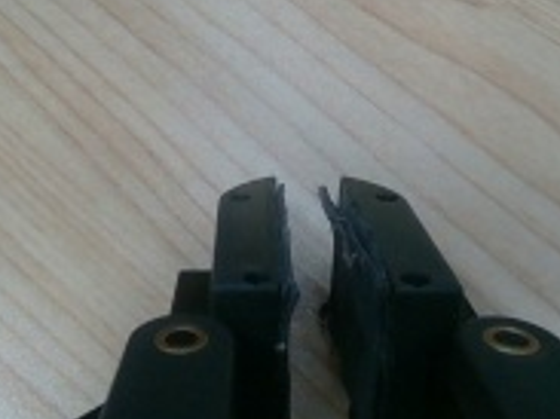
Question: Estimate how far from the lens pixel 518,163 is. Give it in metres.
Answer: I'd estimate 0.125 m.

Question: between pixel 295,206 and pixel 160,7 which is further from camera
Answer: I think pixel 160,7.

Question: How far off is pixel 295,206 from pixel 1,200, in metres?
Answer: ~0.055 m

